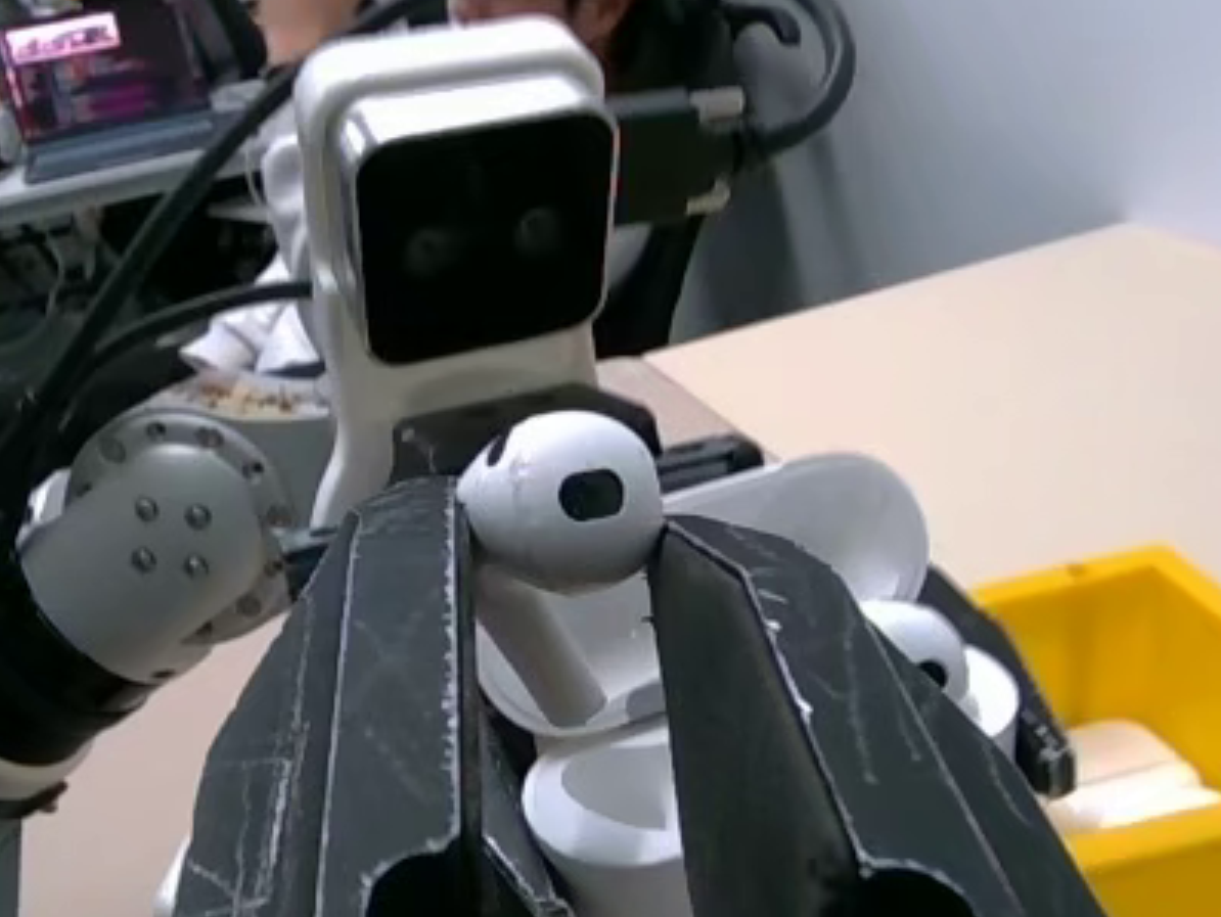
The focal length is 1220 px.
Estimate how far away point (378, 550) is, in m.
0.081
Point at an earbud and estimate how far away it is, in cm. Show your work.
Location: (566, 513)
Opposite edges: (539, 419), (588, 590)
Size in the image = √((588 − 539)² + (590 − 419)²) = 178 px
True size ≈ 1.4 cm
Distance from the camera = focal length × true size ÷ size in the image = 1220 × 1.4 ÷ 178 = 9.6 cm
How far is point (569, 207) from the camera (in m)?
0.189
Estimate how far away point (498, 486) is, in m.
0.099
